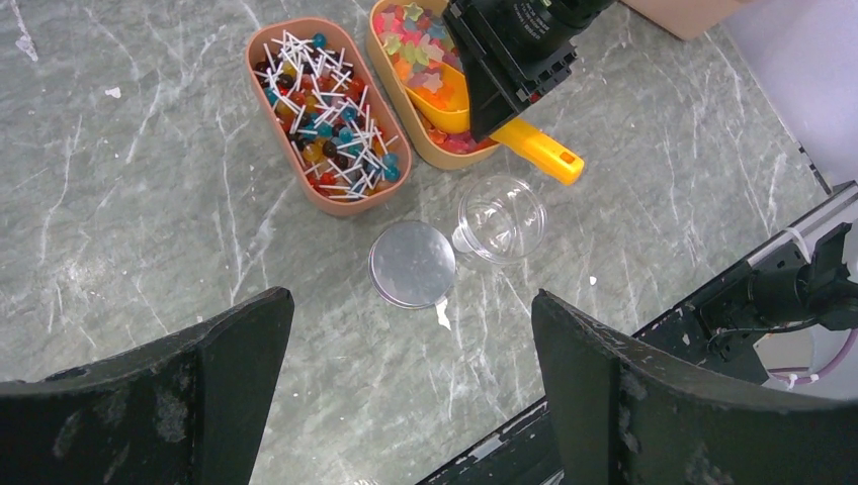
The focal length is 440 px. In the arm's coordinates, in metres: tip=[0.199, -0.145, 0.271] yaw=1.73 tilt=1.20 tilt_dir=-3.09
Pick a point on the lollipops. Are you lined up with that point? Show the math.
Lollipops: pixel (324, 101)
Going straight down, the gripper lands at: (338, 345)
Error right in the picture ≈ -0.033 m
Error up in the picture ≈ 0.228 m
Picture right, in the arm's axes = (cos(yaw), sin(yaw)) = (cos(1.73), sin(1.73)) = (-0.159, 0.987)
Picture up, in the arm's axes = (-sin(yaw), cos(yaw)) = (-0.987, -0.159)
Move = error right × picture right + error up × picture up = -0.033 × (-0.159, 0.987) + 0.228 × (-0.987, -0.159) = (-0.220, -0.069) m
Target = tip + move = (0.199, -0.145) + (-0.220, -0.069) = (-0.021, -0.214) m
Length of the move = √((-0.220)² + (-0.069)²) = 0.231 m
Lined up (within 0.02 m)? 0.231 ≥ 0.02, so no
